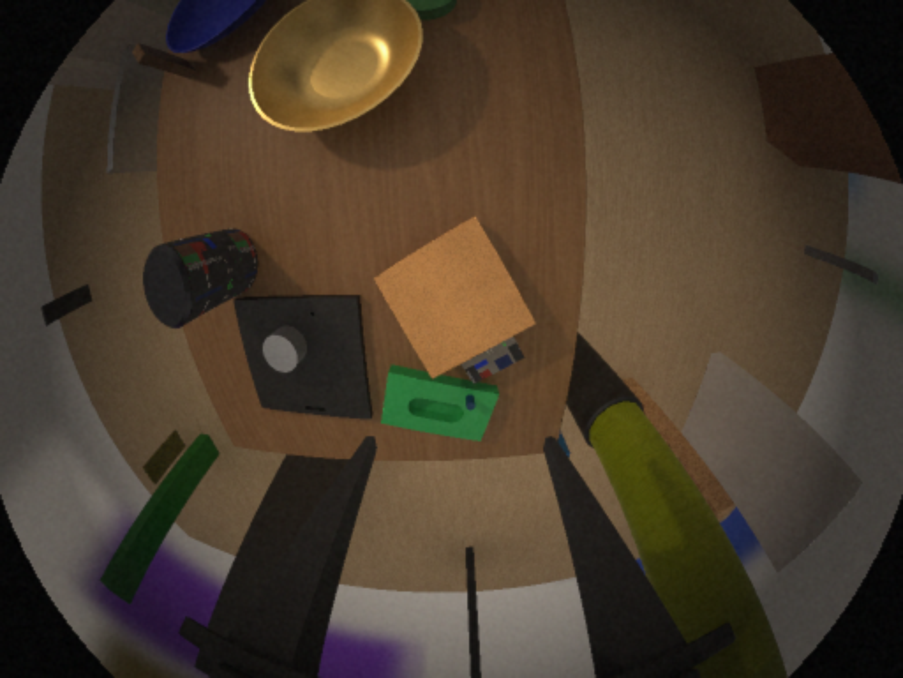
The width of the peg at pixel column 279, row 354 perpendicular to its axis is 4.2 cm.
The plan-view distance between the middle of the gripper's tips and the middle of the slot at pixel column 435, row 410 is 12.3 cm.
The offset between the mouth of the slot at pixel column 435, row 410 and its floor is 1.4 cm.
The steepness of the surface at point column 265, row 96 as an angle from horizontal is 60 degrees.
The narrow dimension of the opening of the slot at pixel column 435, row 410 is 2.6 cm.
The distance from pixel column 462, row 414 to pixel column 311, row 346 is 18.1 cm.
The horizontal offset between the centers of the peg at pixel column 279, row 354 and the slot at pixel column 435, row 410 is 17.6 cm.
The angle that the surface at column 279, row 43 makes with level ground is 58 degrees.
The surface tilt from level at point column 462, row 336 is 15 degrees.
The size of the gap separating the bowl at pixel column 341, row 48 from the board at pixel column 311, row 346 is 15.6 cm.
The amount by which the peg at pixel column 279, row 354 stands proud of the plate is 2.4 cm.
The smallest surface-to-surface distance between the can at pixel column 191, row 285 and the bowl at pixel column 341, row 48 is 11.4 cm.
